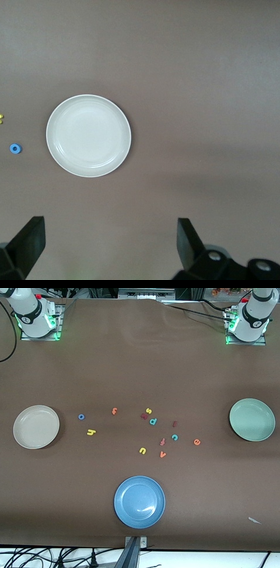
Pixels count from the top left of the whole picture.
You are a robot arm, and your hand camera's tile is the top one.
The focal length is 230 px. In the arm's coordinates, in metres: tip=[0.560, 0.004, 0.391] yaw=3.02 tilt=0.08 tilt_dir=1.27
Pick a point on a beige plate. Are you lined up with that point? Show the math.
Beige plate: pixel (88, 136)
Where the gripper would land: (124, 133)
Offset right in the picture ≈ -0.087 m
Offset up in the picture ≈ -0.007 m
Picture right, in the arm's axes = (cos(yaw), sin(yaw)) = (cos(3.02), sin(3.02)) = (-0.993, 0.121)
Picture up, in the arm's axes = (-sin(yaw), cos(yaw)) = (-0.121, -0.993)
Move = offset right × picture right + offset up × picture up = -0.087 × (-0.993, 0.121) + (-0.007) × (-0.121, -0.993) = (0.087, -0.004) m
New position = tip + move = (0.560, 0.004) + (0.087, -0.004) = (0.647, 0.000) m
Length of the move = √(0.087² + (-0.004)²) = 0.087 m
Lined up (within 0.02 m)? 0.087 ≥ 0.02, so no
